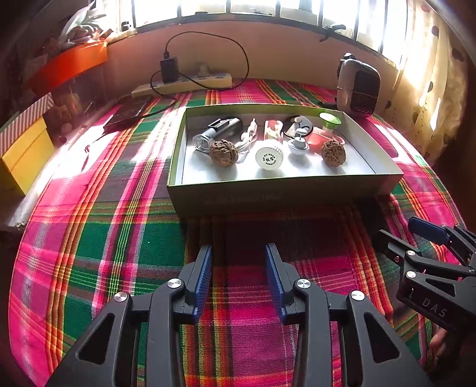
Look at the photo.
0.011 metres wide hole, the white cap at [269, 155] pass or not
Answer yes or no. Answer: no
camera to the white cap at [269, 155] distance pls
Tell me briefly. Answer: It's 0.170 metres away.
